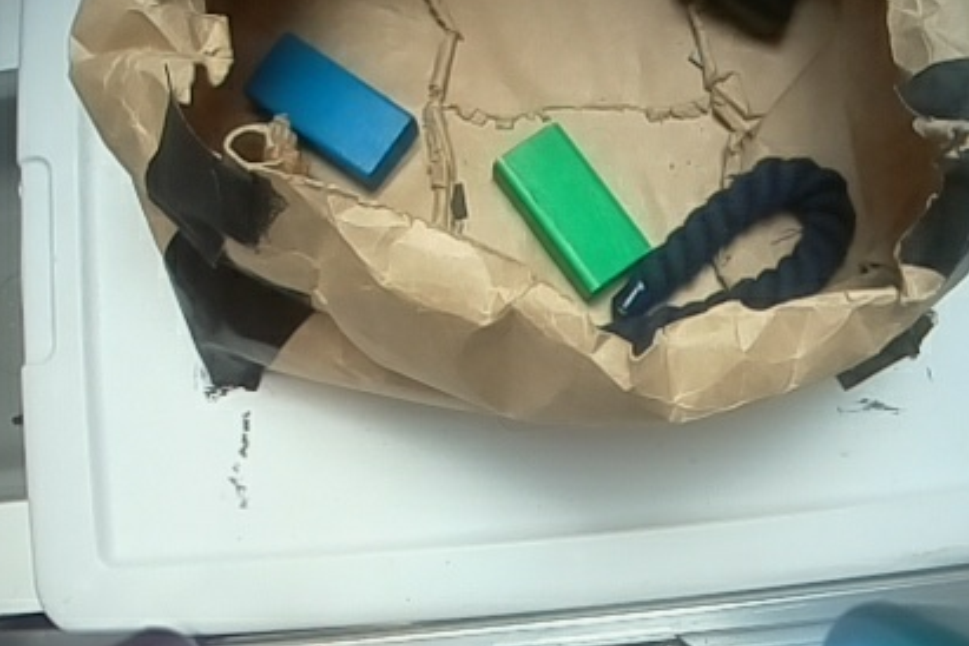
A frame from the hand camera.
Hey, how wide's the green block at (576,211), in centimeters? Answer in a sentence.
A gripper closing on the green block at (576,211) needs an opening of about 3.4 cm.

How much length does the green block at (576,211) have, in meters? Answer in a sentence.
In real life, the green block at (576,211) is about 0.065 m long.

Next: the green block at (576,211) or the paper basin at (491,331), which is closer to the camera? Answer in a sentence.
Out of the green block at (576,211) and the paper basin at (491,331), closest to the camera is the paper basin.

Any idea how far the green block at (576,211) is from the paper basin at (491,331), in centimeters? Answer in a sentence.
Between the green block at (576,211) and the paper basin at (491,331), the distance is 11.1 cm.

